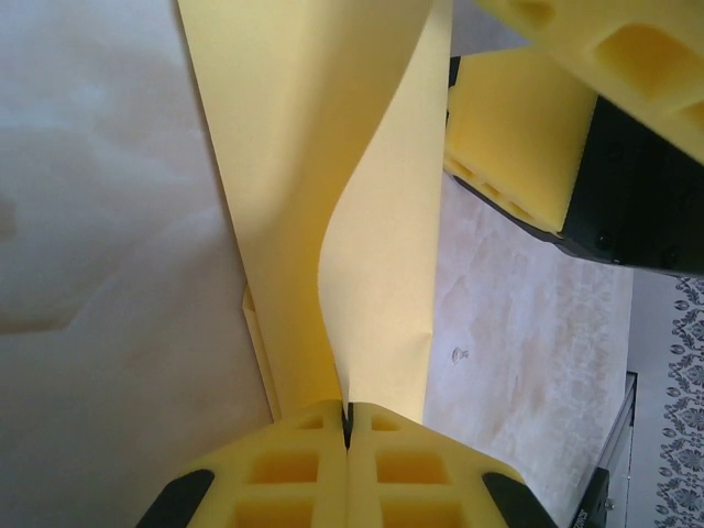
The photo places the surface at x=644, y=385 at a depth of 58.1 centimetres.
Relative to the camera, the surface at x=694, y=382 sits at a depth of 54.4 centimetres.
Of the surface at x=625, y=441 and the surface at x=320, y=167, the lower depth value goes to the surface at x=320, y=167.
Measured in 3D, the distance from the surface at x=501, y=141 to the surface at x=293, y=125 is 6.7 centimetres.
